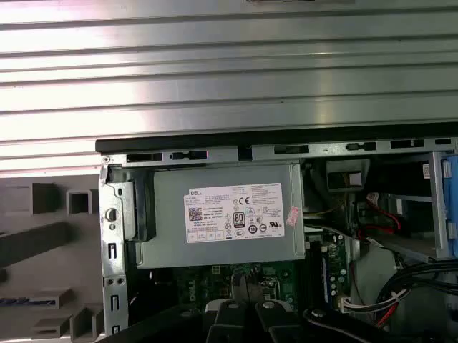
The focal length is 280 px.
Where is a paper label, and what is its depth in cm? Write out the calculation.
Location: (247, 211)
Endpoints: (185, 216), (282, 209)
Span in pixels = √((282 - 185)² + (216 - 209)²) = 97 px
Real span ≈ 7.7 cm
Depth = focal length × real span / span in pixels = 280 × 7.7 / 97 = 22.2 cm
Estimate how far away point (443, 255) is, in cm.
22.2
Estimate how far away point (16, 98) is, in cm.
37.9
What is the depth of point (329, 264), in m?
0.35
